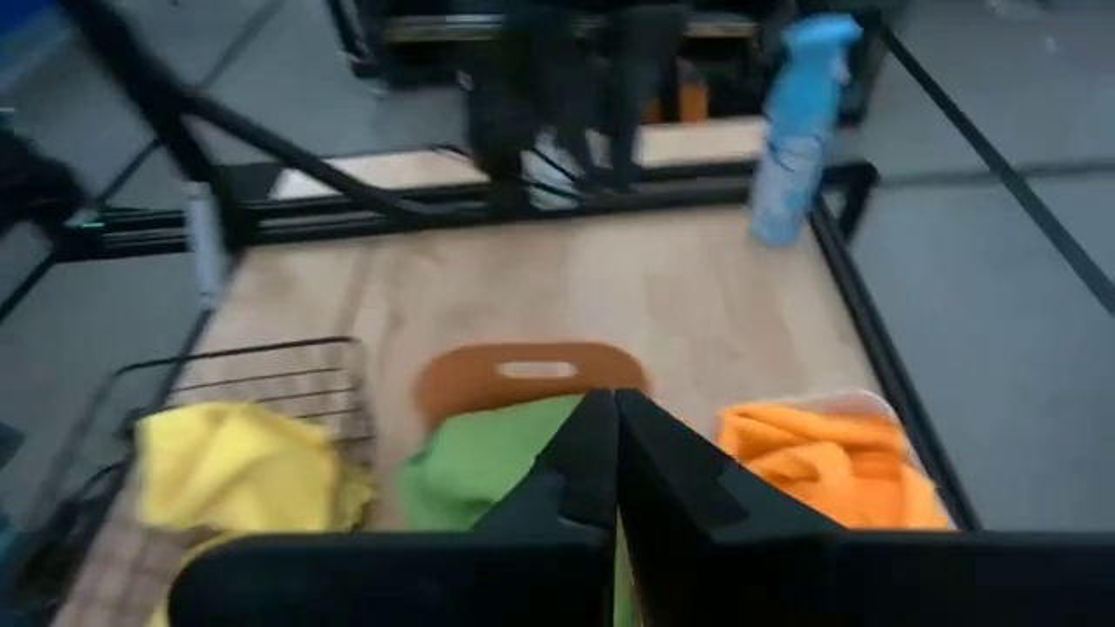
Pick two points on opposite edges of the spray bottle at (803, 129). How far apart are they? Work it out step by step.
Real size ≈ 5.8 cm
Endpoints: (769, 120), (830, 136)
Size in the image = sqrt((830 - 769)^2 + (136 - 120)^2) = 63 px
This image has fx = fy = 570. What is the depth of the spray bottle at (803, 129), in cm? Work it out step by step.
Depth = focal length * real size / size in the image = 570 * 5.8 / 63 = 52.5 cm
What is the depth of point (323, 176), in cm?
68.3
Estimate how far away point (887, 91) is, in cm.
229.7
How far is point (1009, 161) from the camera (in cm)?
191.5
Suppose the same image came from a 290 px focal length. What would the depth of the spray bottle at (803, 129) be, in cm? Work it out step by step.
Depth = focal length * real size / size in the image = 290 * 5.8 / 63 = 26.7 cm
